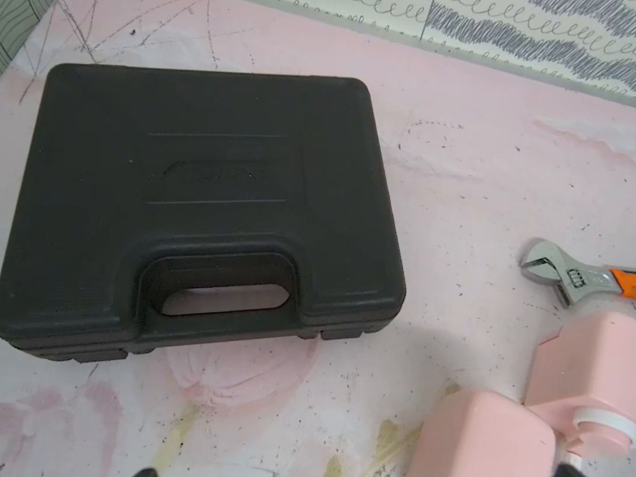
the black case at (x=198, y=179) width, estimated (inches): 8.9
